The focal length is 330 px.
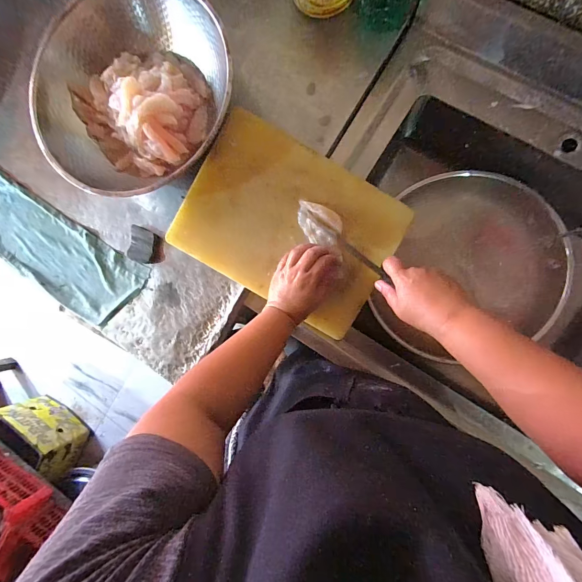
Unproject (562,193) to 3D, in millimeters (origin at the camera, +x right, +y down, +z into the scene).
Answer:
(475, -171, 597)

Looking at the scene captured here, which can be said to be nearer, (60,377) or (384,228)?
(384,228)

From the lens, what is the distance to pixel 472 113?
0.581 meters

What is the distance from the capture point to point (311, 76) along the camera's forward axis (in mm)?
595

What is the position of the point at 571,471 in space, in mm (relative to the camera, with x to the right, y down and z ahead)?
(270, 174, 320)

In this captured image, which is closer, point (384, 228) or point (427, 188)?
point (384, 228)

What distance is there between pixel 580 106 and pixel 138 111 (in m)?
0.711

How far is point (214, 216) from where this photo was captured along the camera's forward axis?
0.570 m

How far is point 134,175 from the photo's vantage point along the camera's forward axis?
0.612 metres

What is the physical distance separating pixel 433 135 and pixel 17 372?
2.004 metres

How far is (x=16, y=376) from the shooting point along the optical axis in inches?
61.05

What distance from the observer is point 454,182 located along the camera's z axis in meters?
0.667

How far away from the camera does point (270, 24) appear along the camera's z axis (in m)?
0.612

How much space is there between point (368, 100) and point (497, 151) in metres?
0.277

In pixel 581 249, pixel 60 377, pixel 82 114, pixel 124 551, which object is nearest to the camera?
pixel 124 551

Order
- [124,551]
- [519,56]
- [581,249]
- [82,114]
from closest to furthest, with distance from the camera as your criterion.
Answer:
[124,551], [519,56], [82,114], [581,249]

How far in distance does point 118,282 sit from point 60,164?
224 millimetres

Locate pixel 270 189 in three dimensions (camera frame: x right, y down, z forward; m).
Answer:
(-0.037, -0.174, 0.564)

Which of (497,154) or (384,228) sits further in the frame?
(497,154)

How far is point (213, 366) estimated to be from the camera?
395 millimetres

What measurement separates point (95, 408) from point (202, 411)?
4.816ft

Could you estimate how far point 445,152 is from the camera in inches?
27.73

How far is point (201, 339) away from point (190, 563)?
0.450 m
